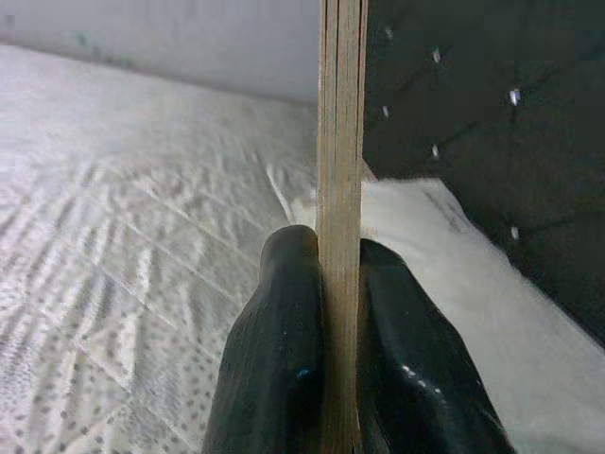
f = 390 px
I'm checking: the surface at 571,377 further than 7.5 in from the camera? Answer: Yes
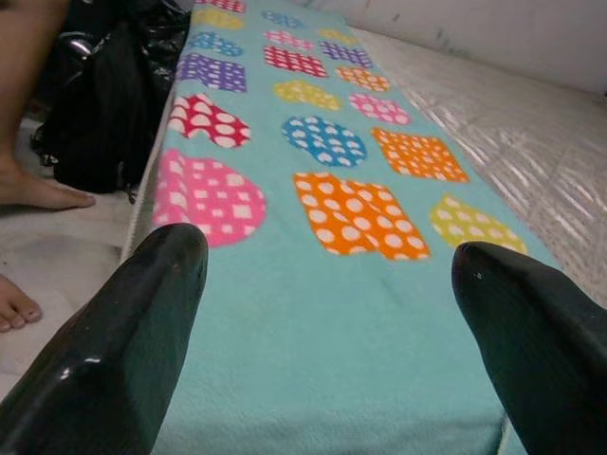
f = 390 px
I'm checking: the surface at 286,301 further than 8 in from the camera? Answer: Yes
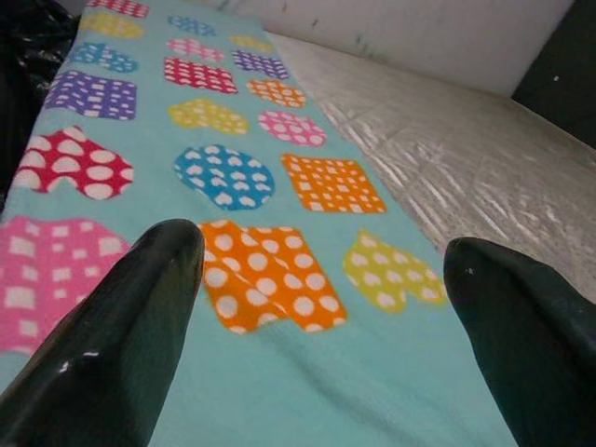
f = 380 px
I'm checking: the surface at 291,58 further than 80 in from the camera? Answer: No
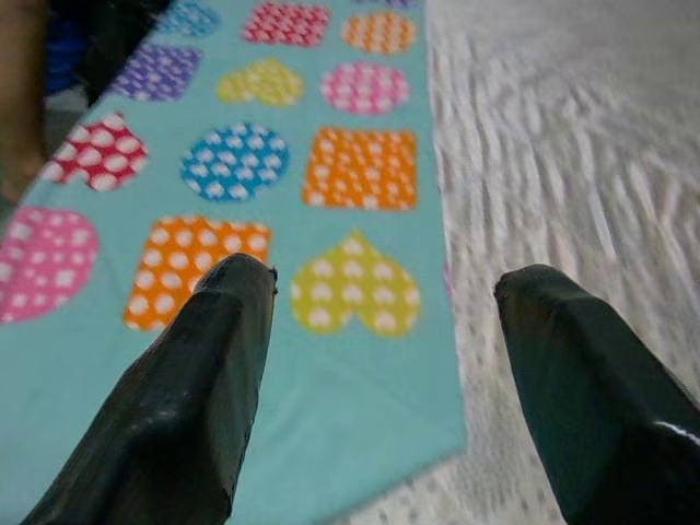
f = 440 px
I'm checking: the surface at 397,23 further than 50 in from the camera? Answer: No
